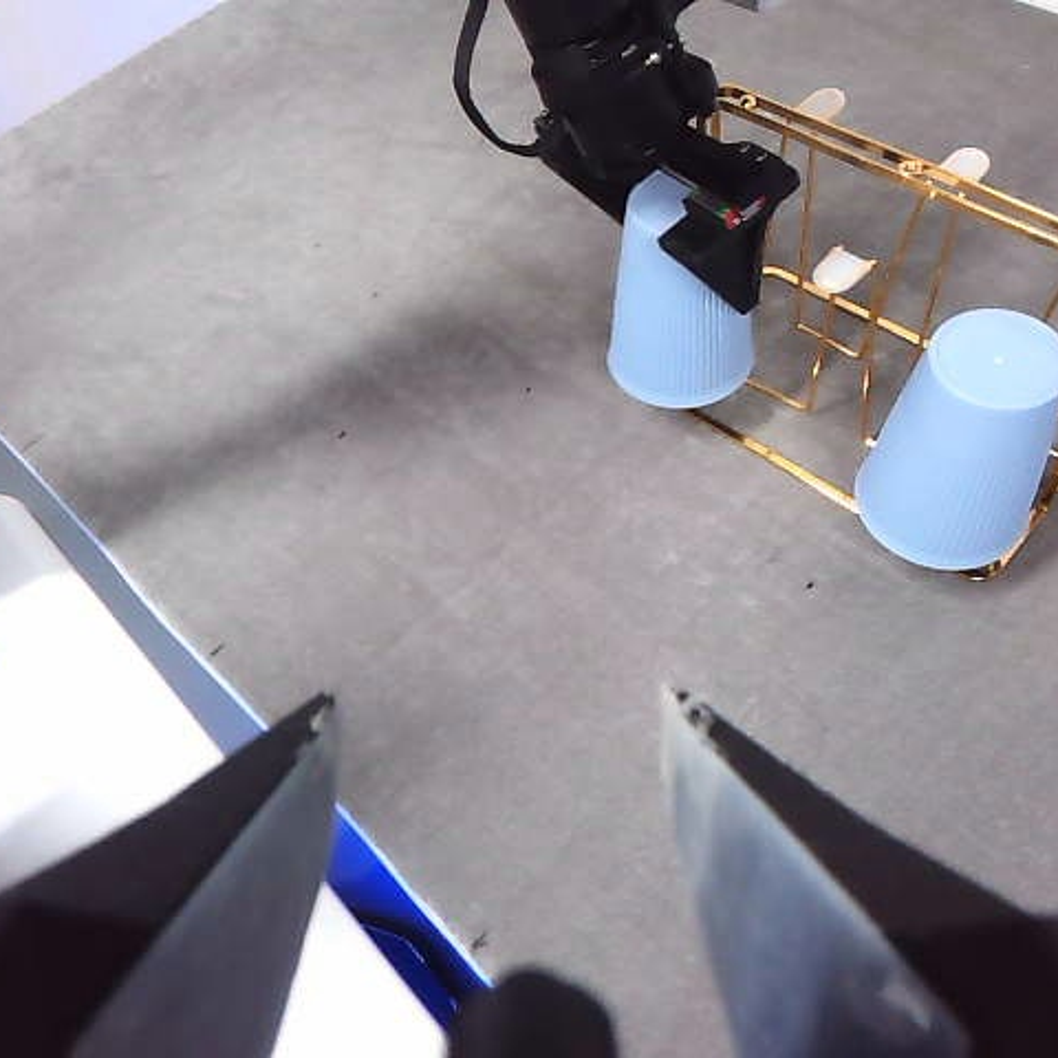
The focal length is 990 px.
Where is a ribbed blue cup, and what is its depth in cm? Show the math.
Location: (948, 483)
Opposite edges: (911, 561), (1033, 318)
Span in pixels = √((1033 − 911)² + (561 − 318)²) = 272 px
Real span ≈ 12.5 cm
Distance from the camera = focal length × real span / span in pixels = 990 × 12.5 / 272 = 45.5 cm
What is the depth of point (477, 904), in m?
0.47
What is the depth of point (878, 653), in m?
0.51
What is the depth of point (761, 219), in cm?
45.4
